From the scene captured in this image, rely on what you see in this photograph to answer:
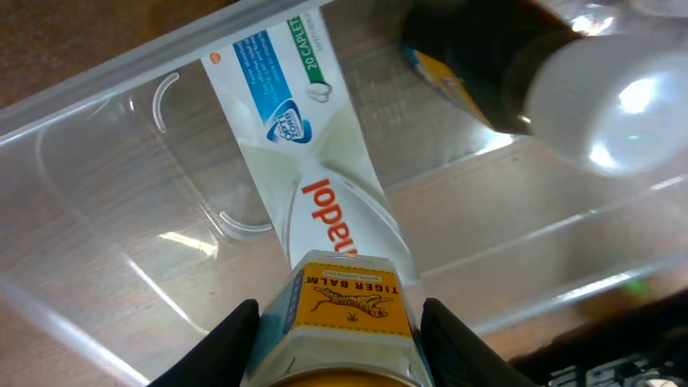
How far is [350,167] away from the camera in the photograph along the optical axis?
13.9 cm

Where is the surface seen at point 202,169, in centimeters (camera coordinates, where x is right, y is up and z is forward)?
(-7.7, 1.4, 19.0)

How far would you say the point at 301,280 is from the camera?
3.25 inches

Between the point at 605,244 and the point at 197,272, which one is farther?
the point at 605,244

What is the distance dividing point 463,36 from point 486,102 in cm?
2.3

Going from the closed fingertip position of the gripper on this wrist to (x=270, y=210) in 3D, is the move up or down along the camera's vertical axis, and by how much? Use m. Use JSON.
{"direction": "up", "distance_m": 0.027}

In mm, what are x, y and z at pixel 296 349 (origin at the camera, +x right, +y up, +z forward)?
(-9, -28, 63)

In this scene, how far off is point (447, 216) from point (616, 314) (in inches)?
9.27

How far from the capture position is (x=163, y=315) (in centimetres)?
24.3

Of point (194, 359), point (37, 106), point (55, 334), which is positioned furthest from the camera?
point (55, 334)

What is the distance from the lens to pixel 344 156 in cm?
13.8

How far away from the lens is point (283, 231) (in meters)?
0.146

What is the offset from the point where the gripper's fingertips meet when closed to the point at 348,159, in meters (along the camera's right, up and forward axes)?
(0.003, 0.048, 0.043)

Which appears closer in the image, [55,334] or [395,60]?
[395,60]

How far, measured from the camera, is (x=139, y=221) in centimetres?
20.2

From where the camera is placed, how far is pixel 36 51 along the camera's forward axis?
0.495 ft

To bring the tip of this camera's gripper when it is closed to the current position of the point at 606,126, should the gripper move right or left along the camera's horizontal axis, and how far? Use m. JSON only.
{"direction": "right", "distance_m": 0.055}

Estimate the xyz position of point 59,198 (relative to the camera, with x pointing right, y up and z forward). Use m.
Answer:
(-0.155, -0.002, 0.188)

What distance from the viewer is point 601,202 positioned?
248 mm

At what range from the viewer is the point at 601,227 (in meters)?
0.262

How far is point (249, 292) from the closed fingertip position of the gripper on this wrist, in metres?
0.167

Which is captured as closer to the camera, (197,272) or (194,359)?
(194,359)

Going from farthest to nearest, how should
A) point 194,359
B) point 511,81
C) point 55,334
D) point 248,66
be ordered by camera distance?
point 55,334 > point 248,66 > point 511,81 > point 194,359

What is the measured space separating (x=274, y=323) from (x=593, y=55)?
0.295 ft

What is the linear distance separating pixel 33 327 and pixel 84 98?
17.4 centimetres

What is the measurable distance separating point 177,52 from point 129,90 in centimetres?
3.1

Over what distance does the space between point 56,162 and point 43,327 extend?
0.132 m
